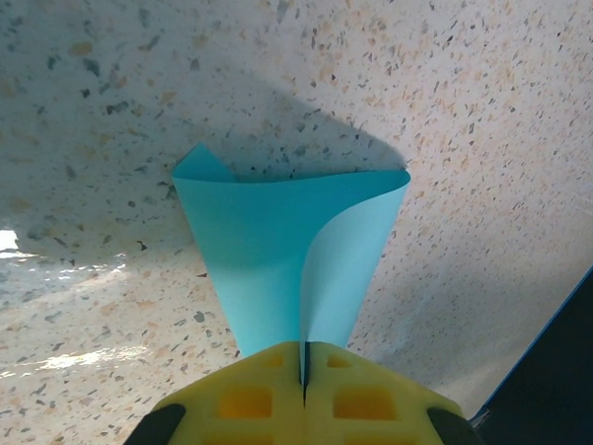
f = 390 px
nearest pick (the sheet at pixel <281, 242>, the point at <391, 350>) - The sheet at pixel <281, 242>.
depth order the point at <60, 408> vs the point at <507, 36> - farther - The point at <507, 36>.
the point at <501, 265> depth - 10.7 inches.
